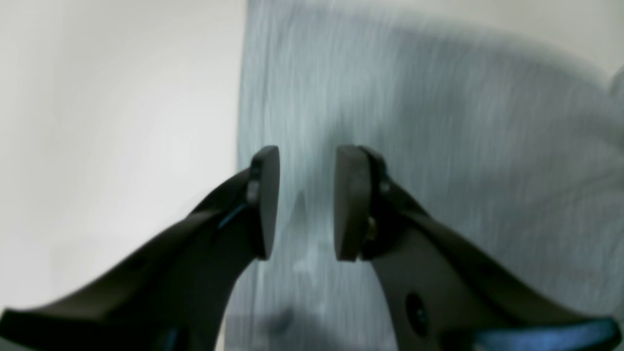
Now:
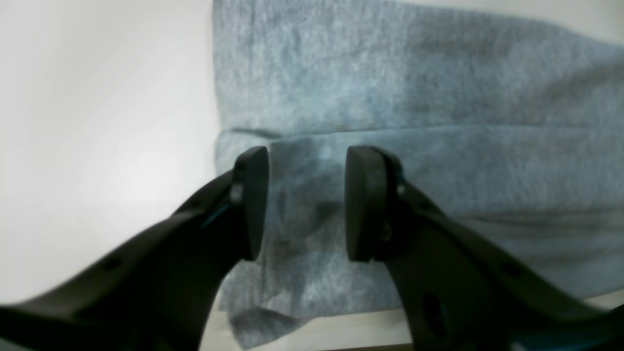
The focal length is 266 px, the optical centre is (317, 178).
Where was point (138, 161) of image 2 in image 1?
out of view
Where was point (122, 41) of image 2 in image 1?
hidden
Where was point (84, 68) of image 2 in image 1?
hidden
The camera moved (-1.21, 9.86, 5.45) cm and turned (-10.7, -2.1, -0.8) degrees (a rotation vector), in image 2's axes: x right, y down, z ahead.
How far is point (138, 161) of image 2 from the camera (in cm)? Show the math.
In image 1: out of view, so can't triangulate
Depth by eye ≈ 15.5 cm
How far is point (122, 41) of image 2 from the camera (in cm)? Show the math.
In image 1: hidden, so can't triangulate
Depth by eye ≈ 14.6 cm
